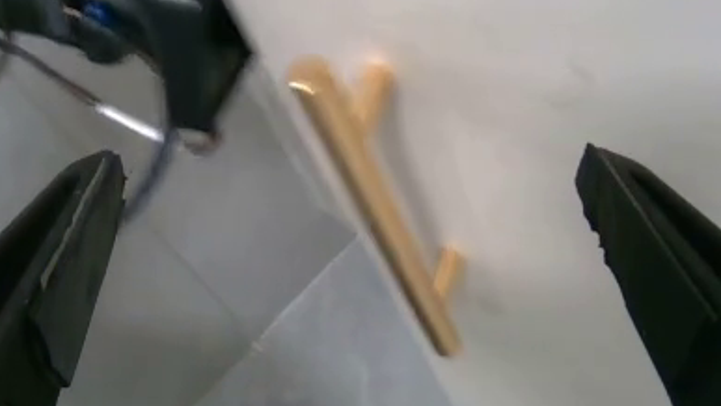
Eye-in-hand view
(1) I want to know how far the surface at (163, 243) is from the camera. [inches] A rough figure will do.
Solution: Approximately 32 inches.
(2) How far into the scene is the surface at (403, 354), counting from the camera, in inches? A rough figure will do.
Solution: It's roughly 34 inches from the lens.
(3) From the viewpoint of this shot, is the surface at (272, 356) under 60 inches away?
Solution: Yep
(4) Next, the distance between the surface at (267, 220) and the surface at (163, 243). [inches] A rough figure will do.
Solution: Roughly 6 inches in a straight line.
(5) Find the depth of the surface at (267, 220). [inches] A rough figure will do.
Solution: Roughly 36 inches.
